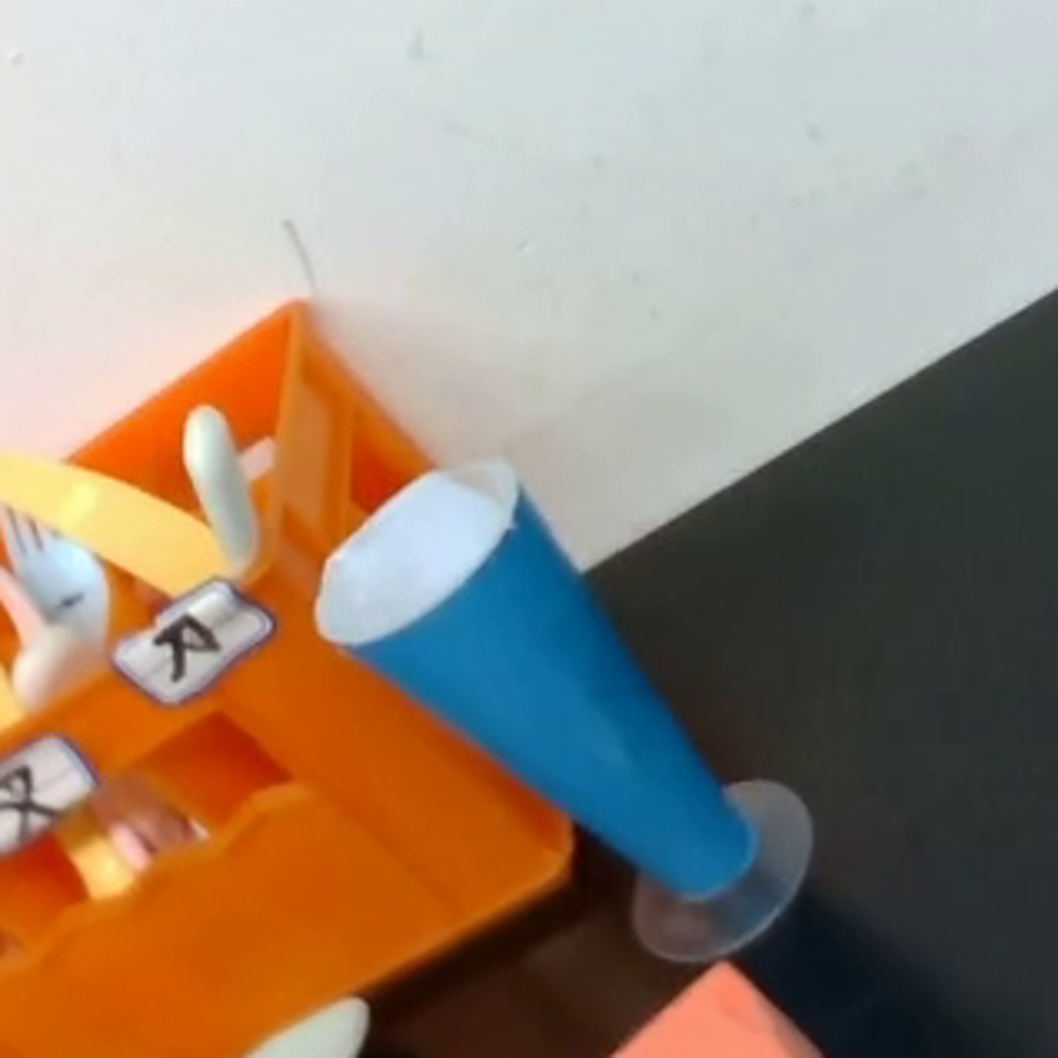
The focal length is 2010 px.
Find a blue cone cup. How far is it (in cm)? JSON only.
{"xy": [457, 597], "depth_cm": 43.8}
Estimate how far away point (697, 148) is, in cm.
58.4
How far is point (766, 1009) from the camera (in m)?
0.434
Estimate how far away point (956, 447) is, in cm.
58.4
